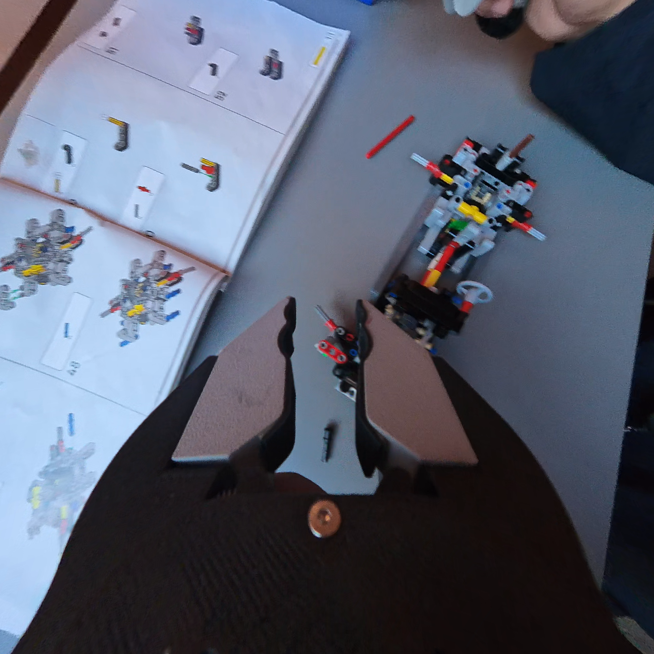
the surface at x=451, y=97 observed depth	26.9 cm
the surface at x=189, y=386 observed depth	8.2 cm
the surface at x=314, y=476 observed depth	20.7 cm
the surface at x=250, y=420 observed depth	7.2 cm
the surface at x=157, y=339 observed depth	19.3 cm
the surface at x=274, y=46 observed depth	24.8 cm
